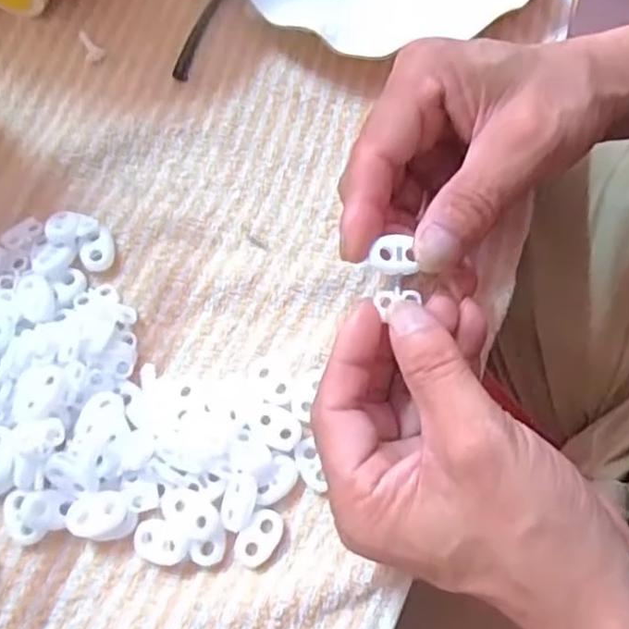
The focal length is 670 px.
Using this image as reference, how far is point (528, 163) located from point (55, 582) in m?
0.242

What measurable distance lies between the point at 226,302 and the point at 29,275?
0.280 ft

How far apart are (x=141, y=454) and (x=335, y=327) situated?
9.8 centimetres

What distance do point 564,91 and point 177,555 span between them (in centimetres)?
22.9

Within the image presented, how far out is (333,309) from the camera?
30.5 centimetres

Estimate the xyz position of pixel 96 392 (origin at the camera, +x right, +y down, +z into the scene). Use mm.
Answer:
(-90, 32, 282)

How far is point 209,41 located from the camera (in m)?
0.354

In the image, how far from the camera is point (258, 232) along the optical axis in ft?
1.038

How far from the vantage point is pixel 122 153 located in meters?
0.327

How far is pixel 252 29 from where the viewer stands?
0.355m

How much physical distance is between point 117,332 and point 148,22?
0.175 meters

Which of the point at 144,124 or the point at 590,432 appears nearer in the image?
the point at 144,124

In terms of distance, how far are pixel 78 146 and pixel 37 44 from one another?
69 mm

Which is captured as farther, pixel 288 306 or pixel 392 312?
pixel 288 306

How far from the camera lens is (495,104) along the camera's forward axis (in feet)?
0.802

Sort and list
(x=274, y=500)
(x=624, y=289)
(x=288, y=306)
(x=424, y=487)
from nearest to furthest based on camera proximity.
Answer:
(x=424, y=487), (x=274, y=500), (x=288, y=306), (x=624, y=289)

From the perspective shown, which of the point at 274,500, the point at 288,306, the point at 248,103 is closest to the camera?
the point at 274,500

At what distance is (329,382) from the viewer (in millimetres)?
243

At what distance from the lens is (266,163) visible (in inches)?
12.87

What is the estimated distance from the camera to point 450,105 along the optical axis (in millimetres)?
247

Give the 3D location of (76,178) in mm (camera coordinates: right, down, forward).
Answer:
(-113, -65, 322)

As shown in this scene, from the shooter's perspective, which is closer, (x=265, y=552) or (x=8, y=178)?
(x=265, y=552)

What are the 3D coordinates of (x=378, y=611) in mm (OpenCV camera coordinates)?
(26, 117, 265)
